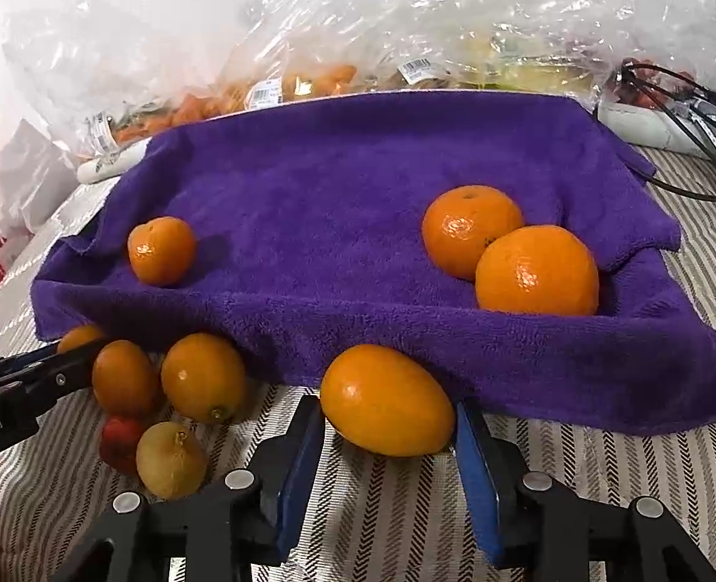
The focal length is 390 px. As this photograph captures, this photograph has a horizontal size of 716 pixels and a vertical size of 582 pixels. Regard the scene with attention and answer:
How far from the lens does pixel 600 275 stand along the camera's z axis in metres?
0.135

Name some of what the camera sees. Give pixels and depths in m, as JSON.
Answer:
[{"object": "small red fruit", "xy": [121, 438], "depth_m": 0.122}, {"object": "purple towel", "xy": [350, 184], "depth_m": 0.235}]

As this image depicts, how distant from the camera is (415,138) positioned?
258 millimetres

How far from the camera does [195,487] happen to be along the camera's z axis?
0.115 metres

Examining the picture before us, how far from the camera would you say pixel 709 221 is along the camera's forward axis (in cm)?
16.2

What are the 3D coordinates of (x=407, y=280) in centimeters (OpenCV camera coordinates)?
(2.1, -0.5, 16.7)

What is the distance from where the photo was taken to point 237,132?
0.296m

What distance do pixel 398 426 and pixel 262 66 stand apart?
0.414 m

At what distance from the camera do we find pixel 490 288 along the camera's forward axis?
119mm

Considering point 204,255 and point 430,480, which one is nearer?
point 430,480

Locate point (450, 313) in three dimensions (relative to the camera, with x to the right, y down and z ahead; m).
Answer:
(0.026, 0.006, 0.108)

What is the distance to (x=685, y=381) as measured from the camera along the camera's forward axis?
0.288ft

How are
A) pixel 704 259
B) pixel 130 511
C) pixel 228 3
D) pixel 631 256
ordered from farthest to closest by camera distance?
1. pixel 228 3
2. pixel 704 259
3. pixel 631 256
4. pixel 130 511

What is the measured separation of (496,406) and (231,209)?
0.204 meters

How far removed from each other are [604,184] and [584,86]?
131 millimetres

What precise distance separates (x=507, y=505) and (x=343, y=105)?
0.277 m

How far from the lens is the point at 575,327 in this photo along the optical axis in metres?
0.095

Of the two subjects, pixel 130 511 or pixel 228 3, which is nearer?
pixel 130 511
